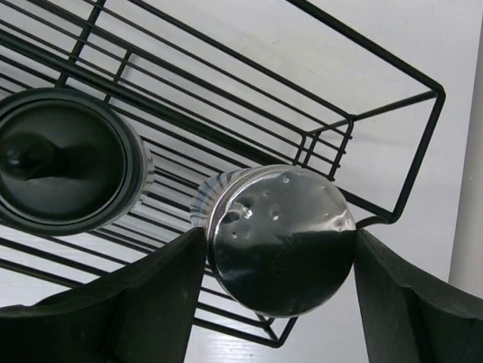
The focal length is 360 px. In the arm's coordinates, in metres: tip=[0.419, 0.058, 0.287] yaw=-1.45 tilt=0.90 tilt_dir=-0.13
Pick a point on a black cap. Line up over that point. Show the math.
Black cap: pixel (62, 162)
Where the gripper would land: (278, 236)
Offset right in the picture ≈ -0.082 m
Offset up in the picture ≈ 0.030 m
Picture right, in the arm's axes = (cos(yaw), sin(yaw)) = (cos(-1.45), sin(-1.45)) = (0.121, -0.993)
Picture up, in the arm's axes = (-sin(yaw), cos(yaw)) = (0.993, 0.121)
Move = offset right × picture right + offset up × picture up = -0.082 × (0.121, -0.993) + 0.030 × (0.993, 0.121) = (0.020, 0.085) m
New position = tip + move = (0.419, 0.058) + (0.020, 0.085) = (0.439, 0.143) m
Distance to move = √(0.020² + 0.085²) = 0.087 m
Lined up already (within 0.02 m)? 0.087 ≥ 0.02, so no
